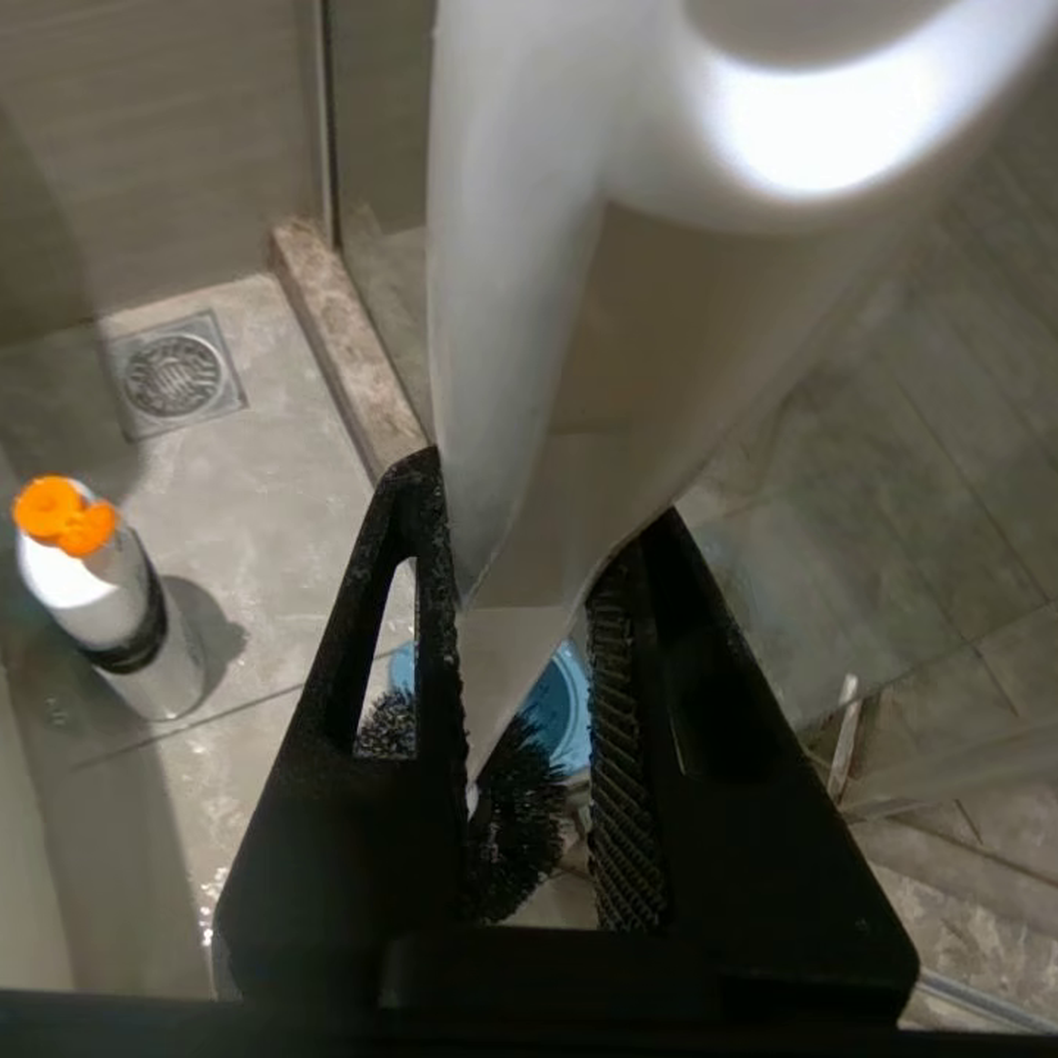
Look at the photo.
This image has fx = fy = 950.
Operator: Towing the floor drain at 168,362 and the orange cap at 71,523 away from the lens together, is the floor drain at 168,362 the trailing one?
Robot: no
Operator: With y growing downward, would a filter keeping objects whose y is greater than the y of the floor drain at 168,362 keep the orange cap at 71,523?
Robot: yes
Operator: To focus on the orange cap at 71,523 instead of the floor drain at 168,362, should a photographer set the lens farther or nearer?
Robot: nearer
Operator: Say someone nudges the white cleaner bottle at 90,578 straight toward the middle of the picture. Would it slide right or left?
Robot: right
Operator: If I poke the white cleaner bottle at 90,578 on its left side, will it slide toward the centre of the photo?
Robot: yes
